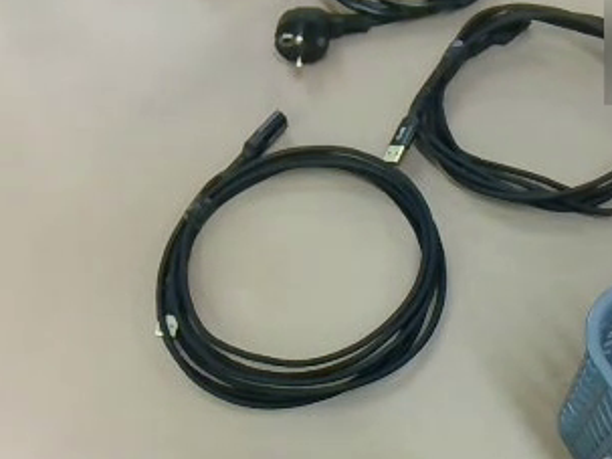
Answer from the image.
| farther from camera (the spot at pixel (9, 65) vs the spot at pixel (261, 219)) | the spot at pixel (9, 65) |
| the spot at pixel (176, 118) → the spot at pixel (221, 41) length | 75 millimetres |
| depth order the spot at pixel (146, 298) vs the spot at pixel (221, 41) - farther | the spot at pixel (221, 41) |
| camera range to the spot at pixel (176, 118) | 500 millimetres |
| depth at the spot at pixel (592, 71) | 476 millimetres |
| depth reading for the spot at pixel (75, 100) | 524 millimetres |
